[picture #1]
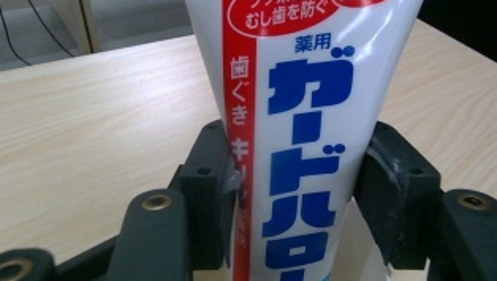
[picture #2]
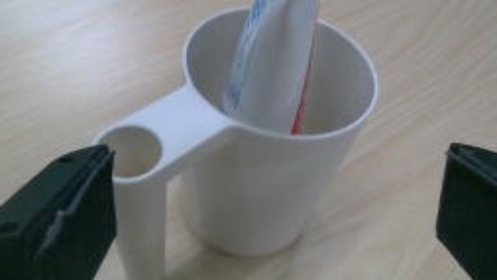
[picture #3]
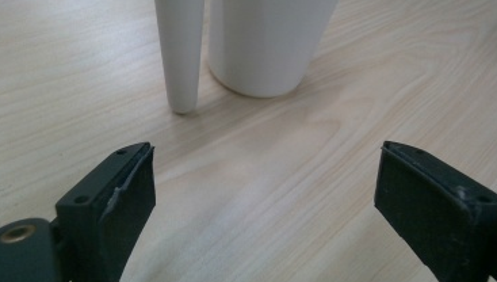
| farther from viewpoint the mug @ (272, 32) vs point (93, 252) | The mug @ (272, 32) |
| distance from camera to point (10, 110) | 15.8 cm |
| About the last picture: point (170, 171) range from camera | 15.5 cm |
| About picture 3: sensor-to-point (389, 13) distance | 30.3 cm |
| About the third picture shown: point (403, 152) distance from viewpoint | 8.6 cm |
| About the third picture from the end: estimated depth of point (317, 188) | 8.5 cm |
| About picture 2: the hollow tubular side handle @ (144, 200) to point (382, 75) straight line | 24.4 cm |
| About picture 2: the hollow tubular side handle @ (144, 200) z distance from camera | 12.8 cm |
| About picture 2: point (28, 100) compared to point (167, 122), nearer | Point (167, 122) |
